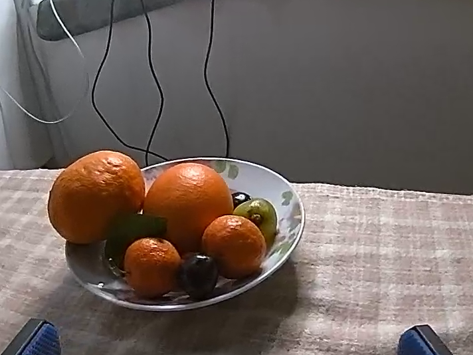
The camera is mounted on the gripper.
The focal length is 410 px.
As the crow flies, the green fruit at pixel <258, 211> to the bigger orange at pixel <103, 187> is 4.1 inches.
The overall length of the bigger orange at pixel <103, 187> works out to 2.8 inches.
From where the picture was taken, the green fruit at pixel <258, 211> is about 10.9 inches away.
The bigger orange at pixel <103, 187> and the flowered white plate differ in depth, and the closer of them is the bigger orange.
